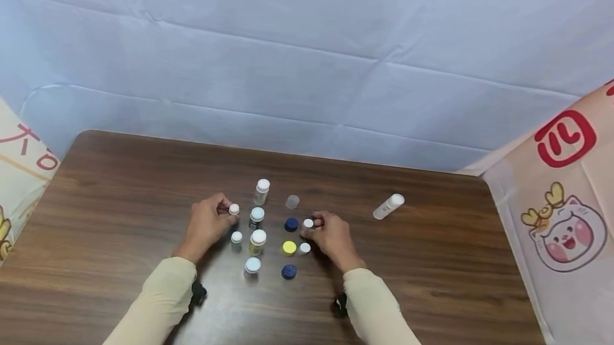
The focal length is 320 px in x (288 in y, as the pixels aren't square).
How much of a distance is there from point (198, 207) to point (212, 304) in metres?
0.20

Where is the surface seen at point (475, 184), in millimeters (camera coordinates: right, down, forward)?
(411, 31, 838)

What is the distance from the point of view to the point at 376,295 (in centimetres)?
50.1

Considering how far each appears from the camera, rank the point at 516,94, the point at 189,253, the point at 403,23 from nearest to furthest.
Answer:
the point at 403,23
the point at 189,253
the point at 516,94

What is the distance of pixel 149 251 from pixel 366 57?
0.55 metres

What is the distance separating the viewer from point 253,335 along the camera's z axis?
0.56 metres

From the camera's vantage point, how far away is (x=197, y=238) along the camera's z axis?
516 millimetres

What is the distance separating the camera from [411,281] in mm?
655

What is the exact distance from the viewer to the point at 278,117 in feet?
2.11

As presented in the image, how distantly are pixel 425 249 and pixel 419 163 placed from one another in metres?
0.22

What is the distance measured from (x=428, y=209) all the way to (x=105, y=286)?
0.68m

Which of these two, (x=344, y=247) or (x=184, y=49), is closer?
(x=184, y=49)

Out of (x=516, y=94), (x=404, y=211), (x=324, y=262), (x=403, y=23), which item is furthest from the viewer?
(x=404, y=211)

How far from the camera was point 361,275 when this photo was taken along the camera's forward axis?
51.9 centimetres

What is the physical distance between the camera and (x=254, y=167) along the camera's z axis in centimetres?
74.8

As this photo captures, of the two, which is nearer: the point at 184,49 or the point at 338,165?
the point at 184,49

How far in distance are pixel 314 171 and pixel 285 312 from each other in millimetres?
339

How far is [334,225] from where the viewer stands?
1.946 ft

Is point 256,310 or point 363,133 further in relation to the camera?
point 363,133

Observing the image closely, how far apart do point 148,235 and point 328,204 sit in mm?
384

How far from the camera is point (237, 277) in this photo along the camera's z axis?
1.981 feet

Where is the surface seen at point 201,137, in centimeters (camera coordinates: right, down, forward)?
(-24.5, -9.0, 71.3)

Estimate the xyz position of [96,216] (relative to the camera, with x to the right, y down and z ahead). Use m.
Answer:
(-0.429, 0.102, 0.607)
